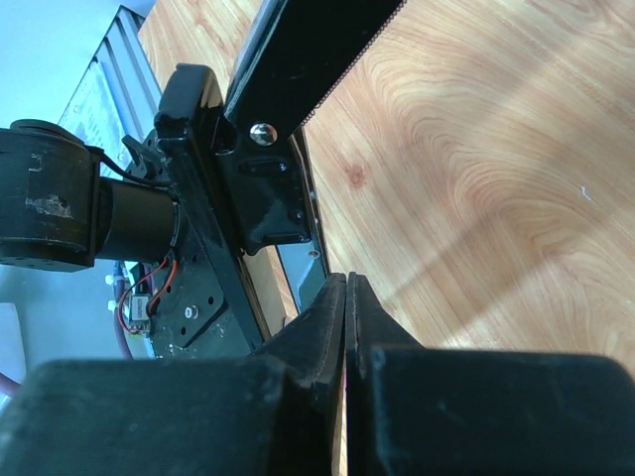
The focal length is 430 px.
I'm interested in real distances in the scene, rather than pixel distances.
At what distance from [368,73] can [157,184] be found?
0.194m

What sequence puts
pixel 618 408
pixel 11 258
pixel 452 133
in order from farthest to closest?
1. pixel 11 258
2. pixel 452 133
3. pixel 618 408

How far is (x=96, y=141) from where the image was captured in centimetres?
49.5

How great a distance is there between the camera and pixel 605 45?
0.592ft

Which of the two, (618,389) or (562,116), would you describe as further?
(562,116)

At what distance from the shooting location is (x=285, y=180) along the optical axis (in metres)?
0.119

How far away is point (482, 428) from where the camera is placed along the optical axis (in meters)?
0.029

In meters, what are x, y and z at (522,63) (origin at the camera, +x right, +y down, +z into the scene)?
(0.102, -0.087, 0.204)

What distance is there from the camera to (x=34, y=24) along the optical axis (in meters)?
0.489

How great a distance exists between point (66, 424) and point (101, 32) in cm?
60.9

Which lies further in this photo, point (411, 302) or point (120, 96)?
point (120, 96)

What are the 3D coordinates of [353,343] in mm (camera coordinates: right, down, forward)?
(7, 21, 86)

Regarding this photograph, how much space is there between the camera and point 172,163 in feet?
0.369

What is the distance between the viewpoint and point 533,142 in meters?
0.196

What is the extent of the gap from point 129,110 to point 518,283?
16.95 inches

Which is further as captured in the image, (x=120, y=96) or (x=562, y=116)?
(x=120, y=96)

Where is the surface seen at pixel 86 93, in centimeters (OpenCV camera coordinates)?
(-28.2, -17.7, 53.7)

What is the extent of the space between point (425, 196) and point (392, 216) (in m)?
0.023

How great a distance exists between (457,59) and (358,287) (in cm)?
16.3

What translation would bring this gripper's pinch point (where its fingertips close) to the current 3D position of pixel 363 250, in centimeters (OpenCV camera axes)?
(2.4, -1.0, 10.2)

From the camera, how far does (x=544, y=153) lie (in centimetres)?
19.2

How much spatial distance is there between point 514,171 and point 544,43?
6.4 cm

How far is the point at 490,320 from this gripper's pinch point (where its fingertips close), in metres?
0.096

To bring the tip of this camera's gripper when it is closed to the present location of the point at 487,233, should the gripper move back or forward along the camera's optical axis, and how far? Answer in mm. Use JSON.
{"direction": "forward", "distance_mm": 56}

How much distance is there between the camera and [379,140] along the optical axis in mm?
254

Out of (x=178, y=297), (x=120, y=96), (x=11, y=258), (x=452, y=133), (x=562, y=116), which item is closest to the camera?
(x=562, y=116)

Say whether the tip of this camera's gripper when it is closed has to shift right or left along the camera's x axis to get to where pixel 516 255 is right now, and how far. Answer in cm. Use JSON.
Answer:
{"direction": "right", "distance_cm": 9.0}
